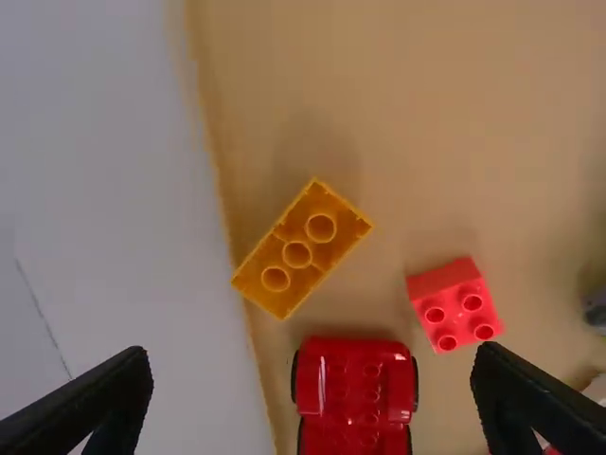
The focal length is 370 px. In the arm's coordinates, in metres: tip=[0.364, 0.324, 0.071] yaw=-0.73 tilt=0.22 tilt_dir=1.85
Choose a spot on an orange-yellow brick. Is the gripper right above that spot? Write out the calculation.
Orange-yellow brick: pixel (302, 249)
Going straight down, the gripper lands at: (343, 257)
Gap right in the image: about -0.018 m
Gap up in the image: about 0.002 m
Image right, in the arm's axes = (cos(yaw), sin(yaw)) = (cos(-0.73), sin(-0.73)) = (0.745, -0.667)
Image up, in the arm's axes = (-sin(yaw), cos(yaw)) = (0.667, 0.745)
Move = gap right * image right + gap up * image up = -0.018 * (0.745, -0.667) + 0.002 * (0.667, 0.745) = (-0.012, 0.013) m
Target = tip + move = (0.364, 0.324) + (-0.012, 0.013) = (0.352, 0.337) m
Distance to move = sqrt((-0.012)^2 + 0.013^2) = 0.018 m
Lined up (within 0.02 m)? 0.018 < 0.02, so yes
